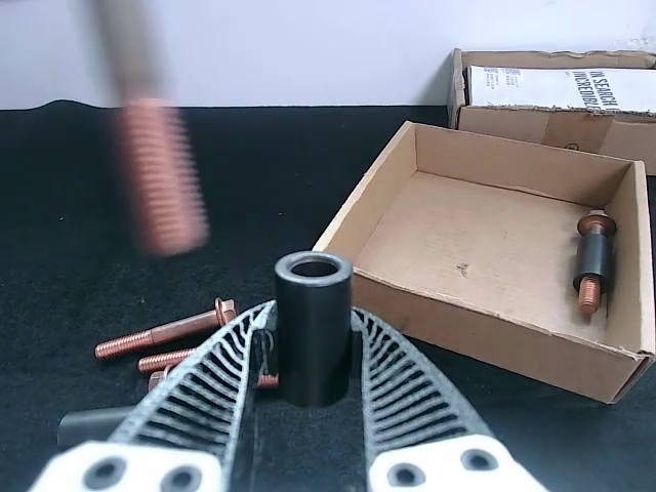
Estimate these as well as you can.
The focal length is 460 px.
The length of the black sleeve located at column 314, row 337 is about 1.6 inches.
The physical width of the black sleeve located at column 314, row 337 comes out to 0.7 inches.
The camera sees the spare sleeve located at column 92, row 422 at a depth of 8.2 inches.
